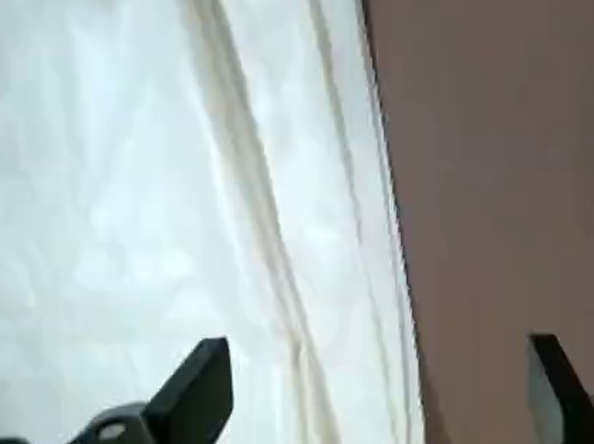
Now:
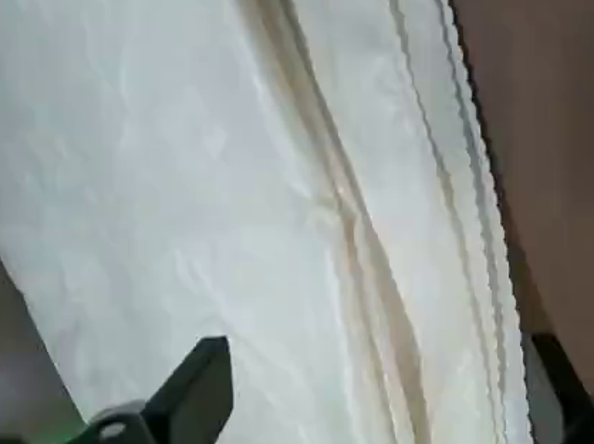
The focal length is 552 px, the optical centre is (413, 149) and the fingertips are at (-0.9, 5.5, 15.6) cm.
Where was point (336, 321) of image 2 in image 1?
[276, 425]
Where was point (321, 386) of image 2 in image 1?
out of view
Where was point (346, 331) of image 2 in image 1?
[284, 433]
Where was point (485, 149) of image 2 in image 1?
[409, 302]
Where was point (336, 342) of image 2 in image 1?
[273, 442]
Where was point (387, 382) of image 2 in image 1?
out of view
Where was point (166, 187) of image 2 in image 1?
[122, 299]
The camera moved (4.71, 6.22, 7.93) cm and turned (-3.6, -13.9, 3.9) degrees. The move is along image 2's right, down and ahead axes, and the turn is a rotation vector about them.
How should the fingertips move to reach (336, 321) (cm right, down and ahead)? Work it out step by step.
Match in image 1: (276, 425)
Lens distortion: small
Corrected for the turn = (276, 425) rotated by (3.6, 13.9, -3.9) degrees = (431, 380)
Parallax in x = 431 − 336 = 95 px
Pixels from centre = 431 − 413 = 18 px
Depth = (focal length × move right − pixels from centre × move ahead) / parallax = (552 × 4.71 − 18 × 7.93) / 95 = (2599.92 − 142.74) / 95 = 2457.18 / 95 = 25.9 cm
Right of the camera = (x − centre x) × depth / focal length = (336 − 413) × 25.9 / 552 = -3.6 cm
Down from the camera = (y − centre y) × depth / focal length = (321 − 149) × 25.9 / 552 = 8.1 cm
Offset = (right, down, depth) − fingertips = (-3.6, 8.1, 25.9) − (-0.9, 5.5, 15.6) = (-2.7, 2.6, 10.3) cm
Between the fingers? no
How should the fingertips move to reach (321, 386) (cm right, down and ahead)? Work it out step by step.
Match in image 1: out of view, so can't triangulate
Estimated depth ≈ 28.9 cm
Right of the camera = (x − centre x) × depth / focal length = (321 − 413) × 28.9 / 552 = -4.8 cm
Down from the camera = (y − centre y) × depth / focal length = (386 − 149) × 28.9 / 552 = 12.4 cm
Offset = (right, down, depth) − fingertips = (-4.8, 12.4, 28.9) − (-0.9, 5.5, 15.6) = (-3.9, 6.9, 13.3) cm
Between the fingers? no
